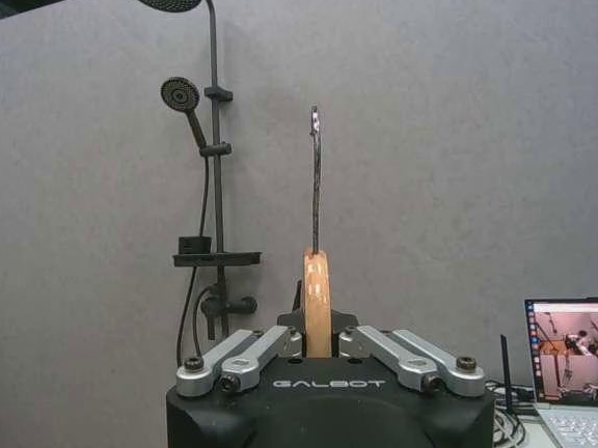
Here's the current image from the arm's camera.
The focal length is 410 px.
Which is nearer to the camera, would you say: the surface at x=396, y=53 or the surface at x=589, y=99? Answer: The surface at x=589, y=99
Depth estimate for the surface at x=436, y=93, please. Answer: 45.8 inches
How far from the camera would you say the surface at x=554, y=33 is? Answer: 42.1 inches
